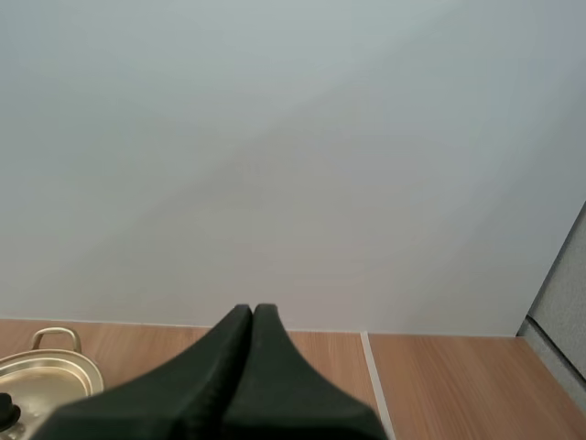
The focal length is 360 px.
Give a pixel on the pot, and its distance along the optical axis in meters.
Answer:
(42, 379), 0.379 meters

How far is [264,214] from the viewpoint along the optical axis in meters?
0.462

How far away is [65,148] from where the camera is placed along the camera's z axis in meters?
0.412

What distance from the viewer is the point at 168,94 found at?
385mm

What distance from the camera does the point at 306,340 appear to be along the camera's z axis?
546 mm

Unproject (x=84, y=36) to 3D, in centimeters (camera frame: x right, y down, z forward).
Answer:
(-21.2, -18.9, 35.4)

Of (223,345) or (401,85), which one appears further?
(401,85)

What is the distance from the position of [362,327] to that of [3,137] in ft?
1.765

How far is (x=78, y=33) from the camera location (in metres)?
0.353

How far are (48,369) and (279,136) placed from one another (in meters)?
0.368

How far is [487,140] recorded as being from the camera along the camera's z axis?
0.418 m

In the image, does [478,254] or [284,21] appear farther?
[478,254]

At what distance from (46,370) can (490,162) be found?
22.41 inches

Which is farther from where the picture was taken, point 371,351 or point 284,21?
point 371,351

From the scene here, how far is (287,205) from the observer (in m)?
0.456

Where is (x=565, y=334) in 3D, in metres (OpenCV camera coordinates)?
(0.390, 0.159, 0.507)

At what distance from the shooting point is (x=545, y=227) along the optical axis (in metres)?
0.481

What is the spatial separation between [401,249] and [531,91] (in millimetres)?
240
